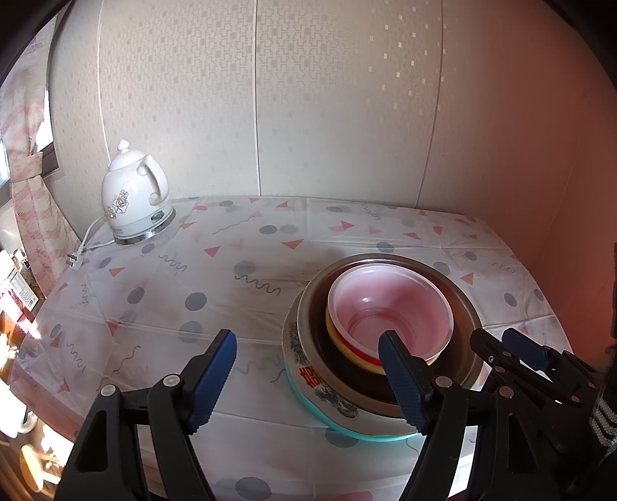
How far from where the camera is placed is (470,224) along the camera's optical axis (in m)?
0.47

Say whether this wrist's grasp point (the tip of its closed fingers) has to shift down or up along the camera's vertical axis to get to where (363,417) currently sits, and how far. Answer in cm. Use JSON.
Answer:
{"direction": "down", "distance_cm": 8.1}

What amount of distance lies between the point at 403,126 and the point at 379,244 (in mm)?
287

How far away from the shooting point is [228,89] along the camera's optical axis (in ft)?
1.15

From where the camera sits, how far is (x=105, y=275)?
301 millimetres

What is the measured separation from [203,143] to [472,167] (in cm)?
66.2

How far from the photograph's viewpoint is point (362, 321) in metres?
0.24

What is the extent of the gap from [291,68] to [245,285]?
0.41m

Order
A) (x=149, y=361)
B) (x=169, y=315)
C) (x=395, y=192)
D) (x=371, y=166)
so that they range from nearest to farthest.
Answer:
(x=149, y=361) → (x=169, y=315) → (x=371, y=166) → (x=395, y=192)

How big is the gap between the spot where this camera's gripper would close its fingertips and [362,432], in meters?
0.10

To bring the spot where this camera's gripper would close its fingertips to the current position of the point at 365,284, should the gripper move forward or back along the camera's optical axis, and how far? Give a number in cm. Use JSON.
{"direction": "forward", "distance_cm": 10.2}

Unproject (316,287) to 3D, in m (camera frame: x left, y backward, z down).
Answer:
(-0.008, -0.214, 0.016)

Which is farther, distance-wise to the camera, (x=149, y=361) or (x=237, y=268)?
(x=237, y=268)

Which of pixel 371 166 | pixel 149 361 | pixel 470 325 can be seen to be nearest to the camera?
pixel 470 325

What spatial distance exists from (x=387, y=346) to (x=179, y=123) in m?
0.54

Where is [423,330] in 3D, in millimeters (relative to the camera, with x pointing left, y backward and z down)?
(-116, -210, 61)

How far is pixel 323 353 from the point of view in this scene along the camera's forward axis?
0.17 m

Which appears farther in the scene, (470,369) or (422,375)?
(470,369)

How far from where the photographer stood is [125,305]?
26.0 centimetres

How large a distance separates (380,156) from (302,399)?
492mm

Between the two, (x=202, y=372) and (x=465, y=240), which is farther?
(x=465, y=240)

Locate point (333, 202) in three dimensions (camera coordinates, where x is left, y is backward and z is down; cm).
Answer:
(-5.7, -49.8, -14.5)

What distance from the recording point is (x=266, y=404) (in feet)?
0.62

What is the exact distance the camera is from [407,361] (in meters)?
0.08

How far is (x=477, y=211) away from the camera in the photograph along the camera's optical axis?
0.56 metres

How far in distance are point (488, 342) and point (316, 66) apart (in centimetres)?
50.2

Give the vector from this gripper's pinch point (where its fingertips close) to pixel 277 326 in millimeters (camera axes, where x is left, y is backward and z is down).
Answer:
(32, -128, 30)
